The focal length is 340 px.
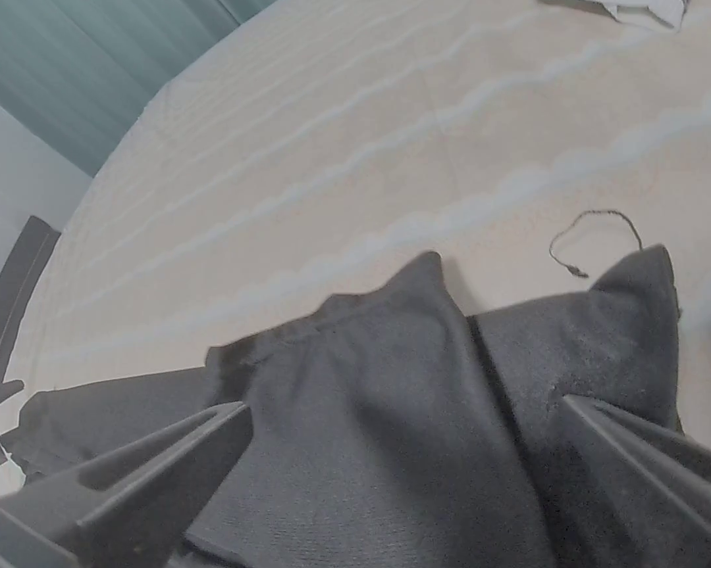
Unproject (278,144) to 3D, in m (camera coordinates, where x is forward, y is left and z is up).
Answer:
(0.288, 0.072, 0.123)

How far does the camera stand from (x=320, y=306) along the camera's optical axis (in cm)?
16.9

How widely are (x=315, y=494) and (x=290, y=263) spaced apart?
0.406 ft

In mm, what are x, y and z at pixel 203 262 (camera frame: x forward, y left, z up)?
(264, 121, 15)

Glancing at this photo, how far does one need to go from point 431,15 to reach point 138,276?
399mm

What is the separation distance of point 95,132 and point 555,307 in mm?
2516

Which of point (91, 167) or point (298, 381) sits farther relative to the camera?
point (91, 167)

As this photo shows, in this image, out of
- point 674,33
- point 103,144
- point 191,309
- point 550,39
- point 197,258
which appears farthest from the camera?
point 103,144

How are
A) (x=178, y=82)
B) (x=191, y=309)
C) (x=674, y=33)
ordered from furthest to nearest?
1. (x=178, y=82)
2. (x=191, y=309)
3. (x=674, y=33)

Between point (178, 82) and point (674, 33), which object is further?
point (178, 82)

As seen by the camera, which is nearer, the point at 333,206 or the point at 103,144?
the point at 333,206

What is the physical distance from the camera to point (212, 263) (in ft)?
0.838

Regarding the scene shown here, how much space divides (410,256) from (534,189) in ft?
0.212

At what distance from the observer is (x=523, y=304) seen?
11.6 centimetres

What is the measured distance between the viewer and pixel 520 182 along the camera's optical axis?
13.9 centimetres

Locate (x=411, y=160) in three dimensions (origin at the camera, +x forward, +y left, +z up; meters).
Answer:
(0.184, -0.032, 0.070)

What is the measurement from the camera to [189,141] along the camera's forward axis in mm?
467

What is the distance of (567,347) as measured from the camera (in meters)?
0.098

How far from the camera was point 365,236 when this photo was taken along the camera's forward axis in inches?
7.03

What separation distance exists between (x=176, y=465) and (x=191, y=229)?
28.0 cm

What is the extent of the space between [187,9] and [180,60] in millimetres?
269

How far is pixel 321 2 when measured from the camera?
0.505m

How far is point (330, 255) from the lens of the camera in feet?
0.615
